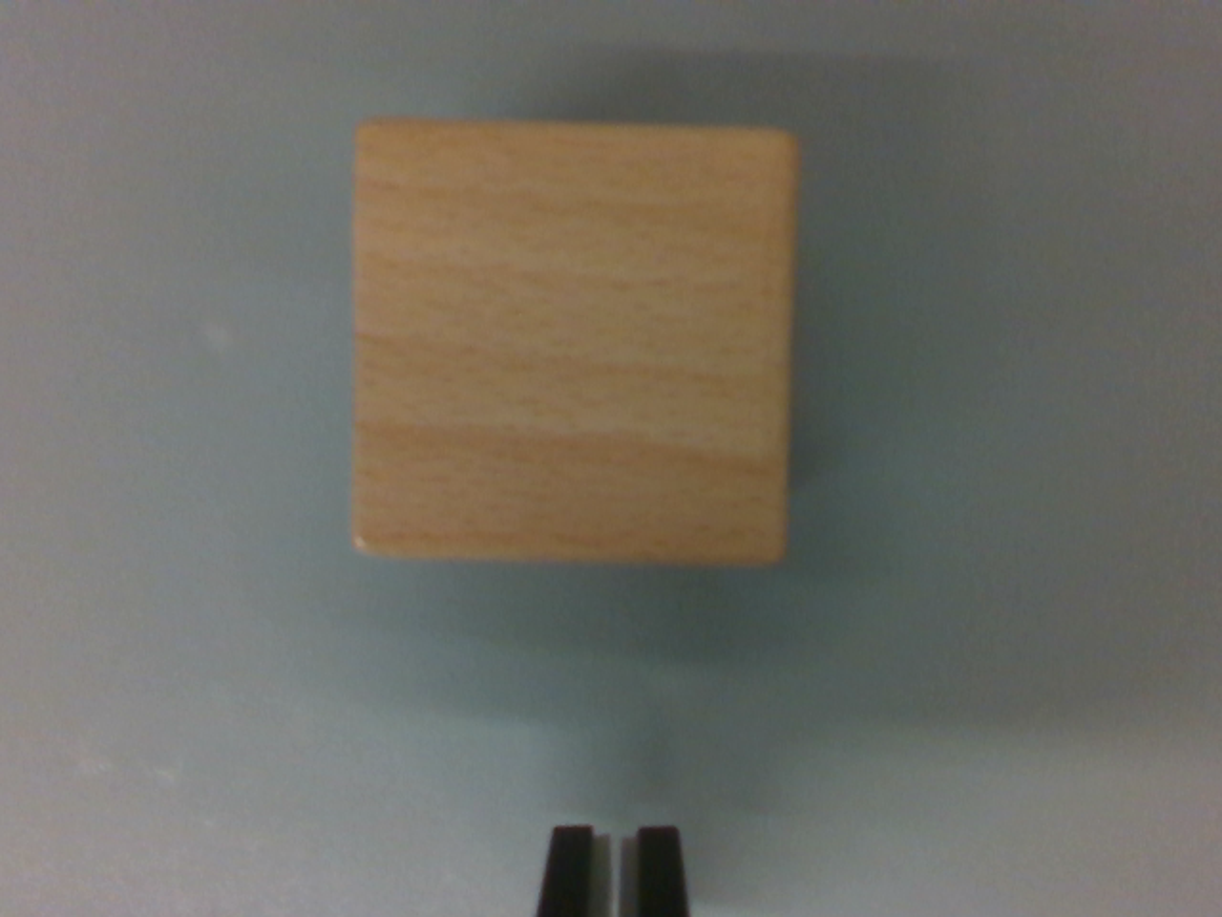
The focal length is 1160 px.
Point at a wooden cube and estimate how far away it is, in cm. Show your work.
Location: (575, 287)
Opposite edges: (567, 558), (577, 124)
Span in pixels = sqrt((577 - 567)^2 + (558 - 124)^2) = 434 px
True span: about 4.3 cm
Depth = focal length * true span / span in pixels = 1160 * 4.3 / 434 = 11.5 cm
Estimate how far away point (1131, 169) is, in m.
0.159
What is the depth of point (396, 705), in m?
0.162
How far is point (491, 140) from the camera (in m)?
0.115
